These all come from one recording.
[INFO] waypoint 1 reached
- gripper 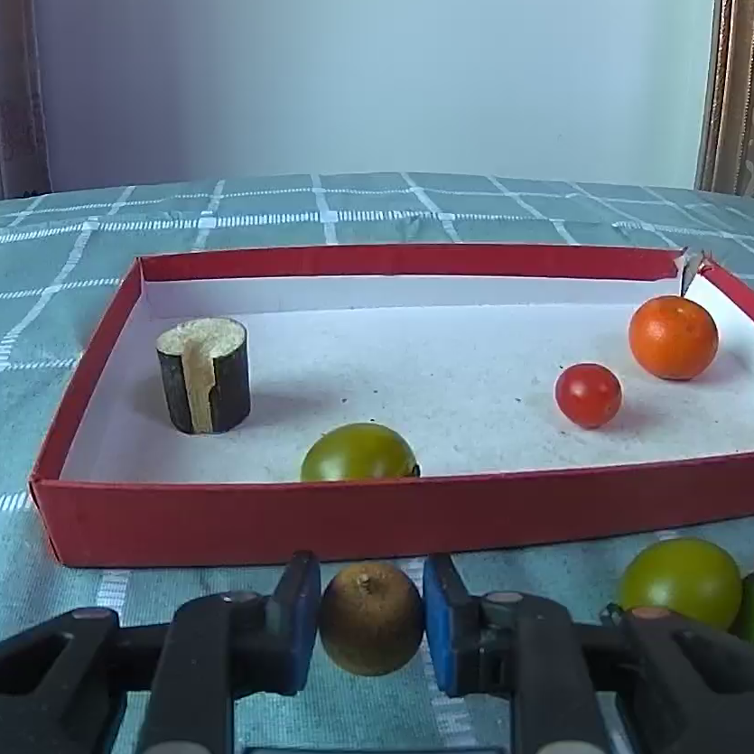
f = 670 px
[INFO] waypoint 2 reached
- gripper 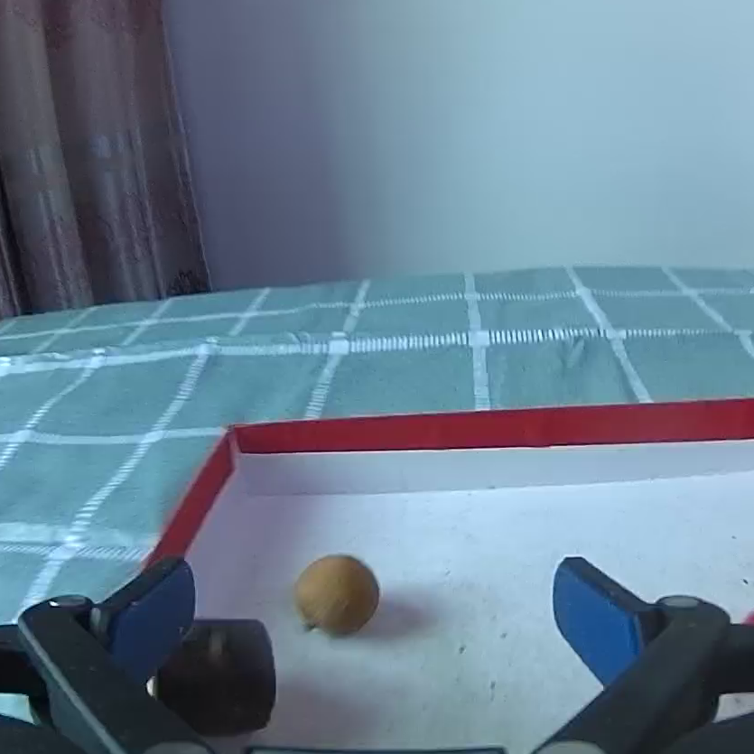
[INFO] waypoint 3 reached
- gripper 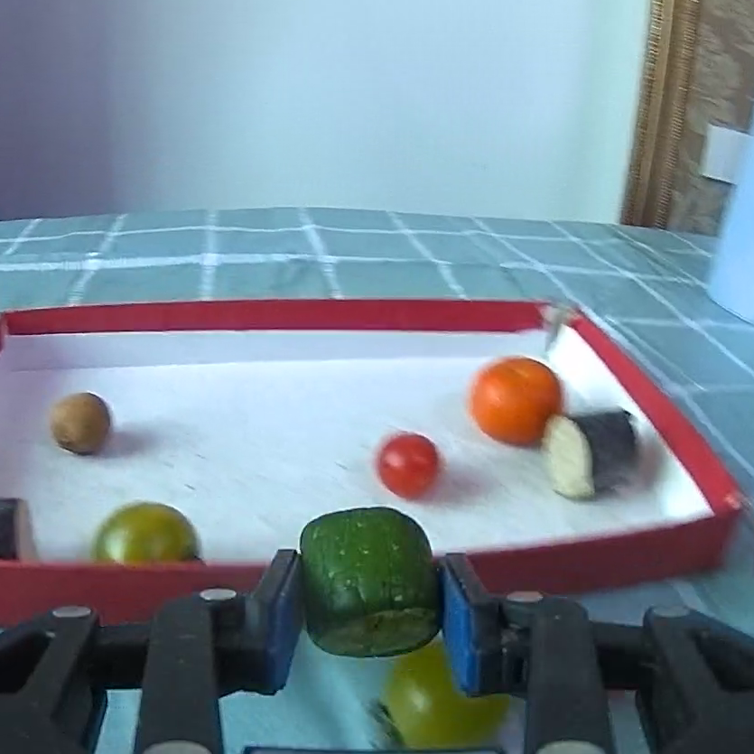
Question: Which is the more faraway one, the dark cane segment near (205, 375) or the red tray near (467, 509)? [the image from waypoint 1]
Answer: The dark cane segment is deeper.

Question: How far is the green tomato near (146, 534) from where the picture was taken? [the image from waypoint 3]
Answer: Roughly 8 inches.

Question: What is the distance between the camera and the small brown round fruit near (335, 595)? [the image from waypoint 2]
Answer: Somewhere near 8 inches.

